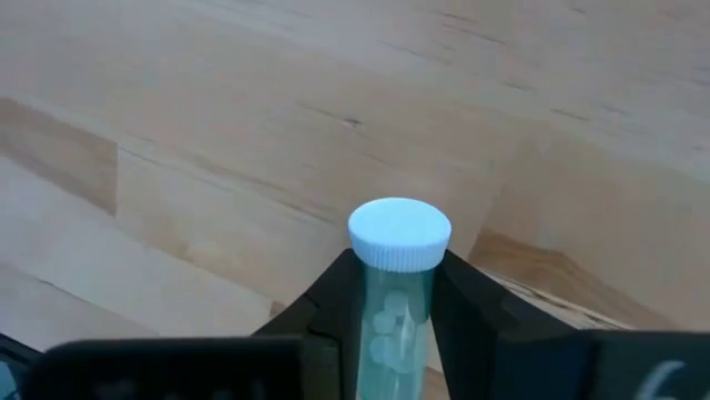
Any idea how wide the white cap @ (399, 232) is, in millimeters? 25 mm
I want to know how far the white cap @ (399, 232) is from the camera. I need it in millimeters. 91 mm
